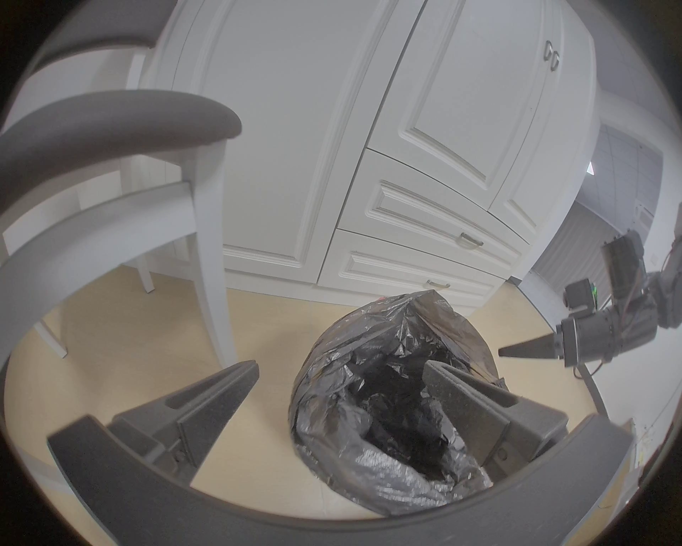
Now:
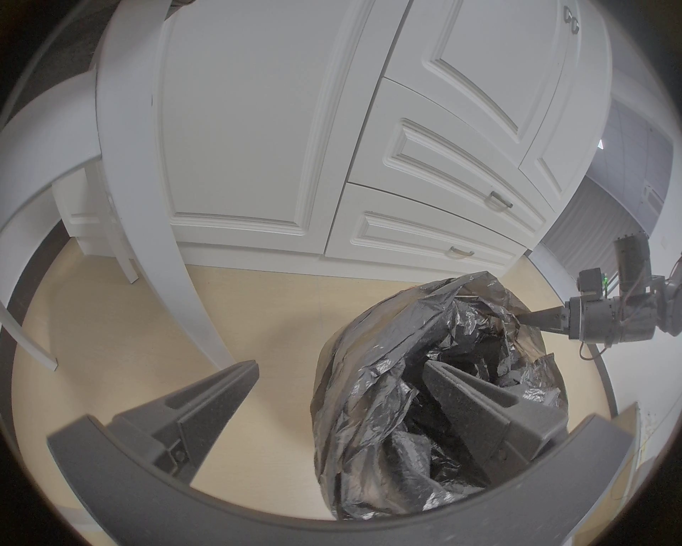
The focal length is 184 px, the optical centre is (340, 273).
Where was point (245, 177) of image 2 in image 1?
[257, 220]
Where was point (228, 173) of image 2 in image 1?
[244, 215]
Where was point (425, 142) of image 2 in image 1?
[399, 197]
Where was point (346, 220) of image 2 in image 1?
[335, 258]
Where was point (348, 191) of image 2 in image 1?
[337, 235]
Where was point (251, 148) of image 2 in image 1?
[264, 199]
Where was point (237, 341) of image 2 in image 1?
[240, 350]
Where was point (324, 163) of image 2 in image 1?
[319, 213]
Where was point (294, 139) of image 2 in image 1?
[297, 194]
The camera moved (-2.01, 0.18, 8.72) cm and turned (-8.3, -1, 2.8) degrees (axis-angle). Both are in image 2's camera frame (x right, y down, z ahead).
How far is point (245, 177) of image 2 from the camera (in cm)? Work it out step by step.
Same point in image 1: (257, 220)
Lens distortion: too large to triangulate
Depth by eye ≈ 27.1 cm
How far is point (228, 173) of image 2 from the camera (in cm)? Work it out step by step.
Same point in image 1: (244, 215)
Lens distortion: too large to triangulate
Depth by eye ≈ 25.8 cm
